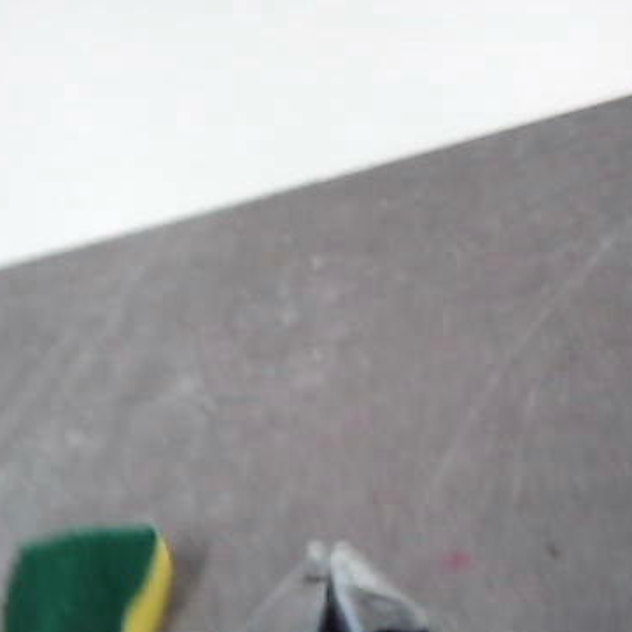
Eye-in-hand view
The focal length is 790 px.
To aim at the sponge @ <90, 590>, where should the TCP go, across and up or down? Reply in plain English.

Aiming the tool tip at the sponge @ <90, 590> without moving forward requires 3.8 inches left and 4.3 inches down.

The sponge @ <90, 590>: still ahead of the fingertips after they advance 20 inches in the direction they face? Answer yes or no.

no

